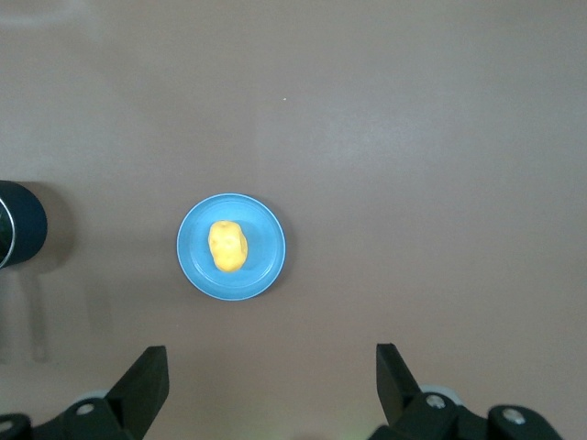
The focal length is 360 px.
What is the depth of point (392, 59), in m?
0.616
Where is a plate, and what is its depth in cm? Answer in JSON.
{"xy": [261, 266], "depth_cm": 65.4}
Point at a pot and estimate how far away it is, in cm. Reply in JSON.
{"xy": [20, 225], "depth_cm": 59.7}
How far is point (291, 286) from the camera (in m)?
0.669
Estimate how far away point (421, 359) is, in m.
0.680
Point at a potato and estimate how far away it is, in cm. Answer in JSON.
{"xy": [227, 246], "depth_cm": 60.6}
